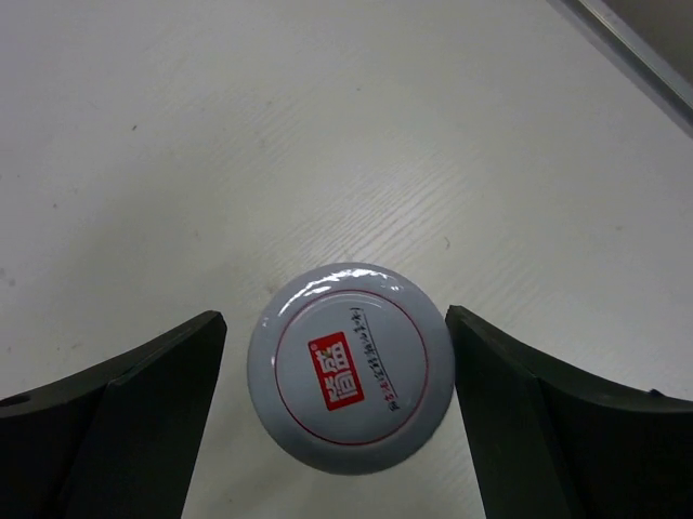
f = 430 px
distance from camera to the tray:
not in the image
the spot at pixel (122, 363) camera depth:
9.5 centimeters
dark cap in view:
no
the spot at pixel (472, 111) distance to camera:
23.6 centimeters
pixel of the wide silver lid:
(349, 368)
